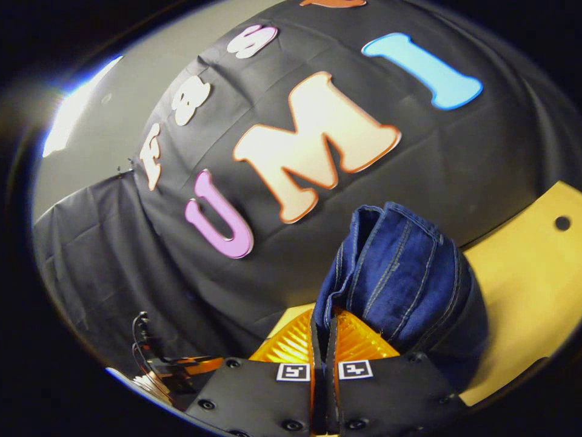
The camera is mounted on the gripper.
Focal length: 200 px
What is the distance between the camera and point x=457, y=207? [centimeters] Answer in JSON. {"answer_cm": 33.3}
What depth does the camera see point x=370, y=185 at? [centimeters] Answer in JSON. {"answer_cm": 42.4}
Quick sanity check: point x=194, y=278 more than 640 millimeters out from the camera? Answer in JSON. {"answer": true}
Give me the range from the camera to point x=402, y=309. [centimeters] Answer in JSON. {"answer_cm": 10.0}
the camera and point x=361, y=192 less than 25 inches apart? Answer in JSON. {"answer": true}
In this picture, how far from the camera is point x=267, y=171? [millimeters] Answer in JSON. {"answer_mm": 534}
